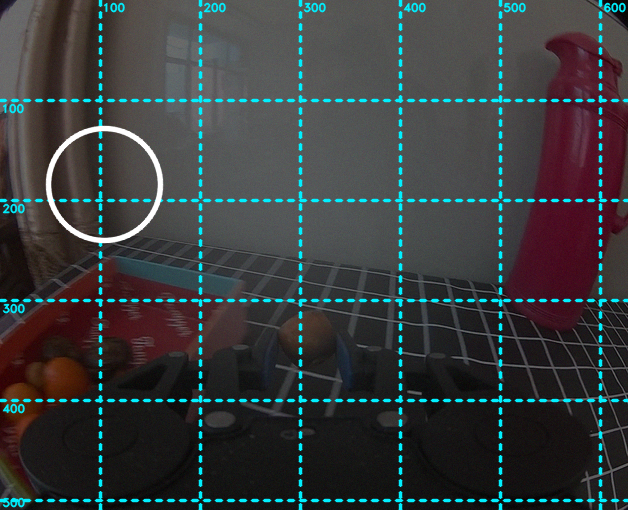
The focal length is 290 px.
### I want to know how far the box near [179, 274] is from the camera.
26.4 cm.

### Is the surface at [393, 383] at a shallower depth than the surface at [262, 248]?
Yes.

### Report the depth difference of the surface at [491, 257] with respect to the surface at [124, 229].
-16.0 cm.

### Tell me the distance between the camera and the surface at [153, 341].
24.7 cm.

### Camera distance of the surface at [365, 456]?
4.6 cm.

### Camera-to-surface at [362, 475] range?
4.1 cm.

